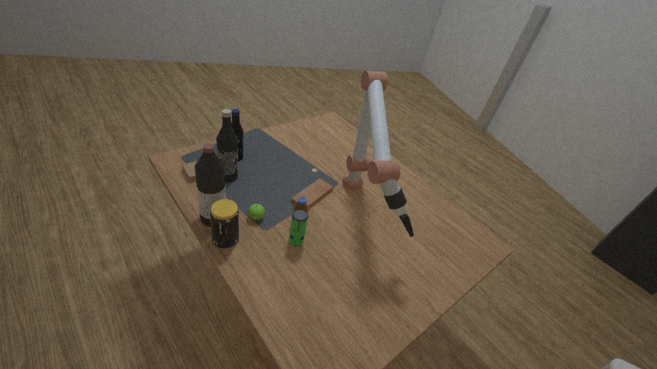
Need to know the nearer one: the jar at pixel (224,223) or the box at pixel (313,192). Answer in a sentence.
The jar is in front.
What's the as-the-crow-flies distance from the spot at pixel (232,241) to the bottle at pixel (209,181)? Tell me briefly.
Around 0.21 m.
Could you check if the bottle at pixel (209,181) is closer to the camera than 1.7 m?
Yes.
What's the distance from my viewpoint to the spot at pixel (259,137)? Tell me briefly.
Depth: 1.65 m.
So how far away from us is the spot at pixel (225,156) in this picture? Tell me briefly.
Close to 1.29 m.
please estimate depth for the spot at pixel (235,111)
Answer in a sentence.
That's 1.35 m.
Estimate how far from the lens the spot at pixel (76,265) is. Tell me briefly.
Around 1.71 m.
Estimate depth: the spot at pixel (298,232). Tell me briefly.
Approximately 1.13 m.
